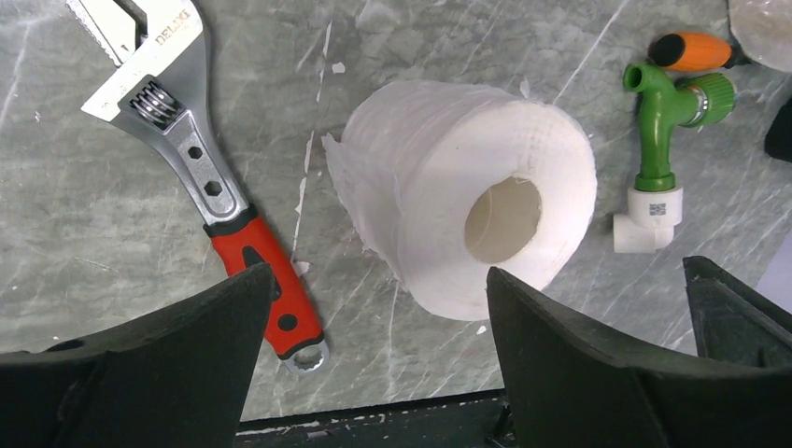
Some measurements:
Taking x as the pixel column, increasing rightward, which object would argmax over x return: the roll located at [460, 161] or the green tap?
The green tap

From this camera angle, which side of the green tap should you search to find the red handle: right or left?
Left

If the wrist turned the camera toward the red handle, would it be turning right or left?
Left

